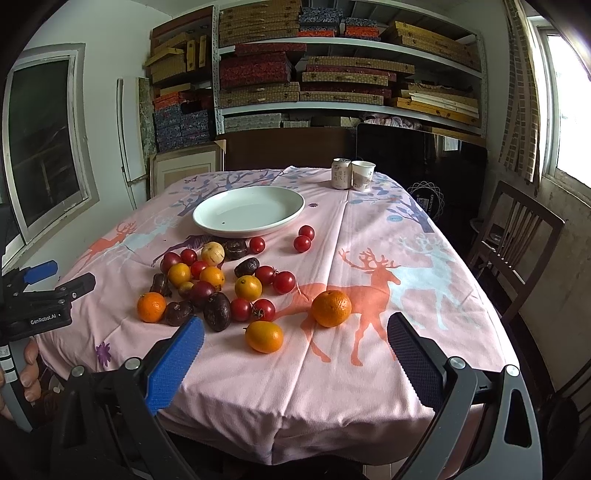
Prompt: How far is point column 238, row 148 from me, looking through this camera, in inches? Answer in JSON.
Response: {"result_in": 54.9}

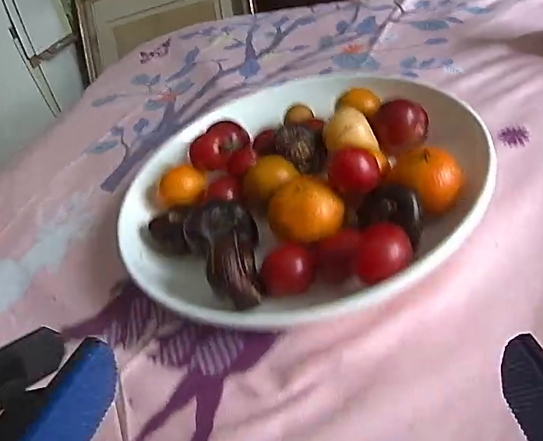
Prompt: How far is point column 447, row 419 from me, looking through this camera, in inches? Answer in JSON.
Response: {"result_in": 7.7}

